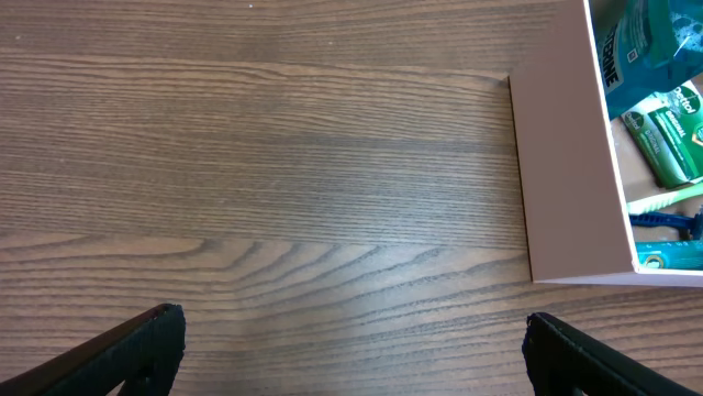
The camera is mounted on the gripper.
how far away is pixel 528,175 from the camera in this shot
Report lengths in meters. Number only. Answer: 0.282
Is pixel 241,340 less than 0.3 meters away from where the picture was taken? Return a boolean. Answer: True
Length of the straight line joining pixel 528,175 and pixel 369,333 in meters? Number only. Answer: 0.175
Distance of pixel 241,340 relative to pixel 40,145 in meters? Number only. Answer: 0.232
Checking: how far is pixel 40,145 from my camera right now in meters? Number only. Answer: 0.291
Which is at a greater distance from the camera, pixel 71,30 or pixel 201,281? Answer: pixel 71,30
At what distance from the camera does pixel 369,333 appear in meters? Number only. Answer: 0.260
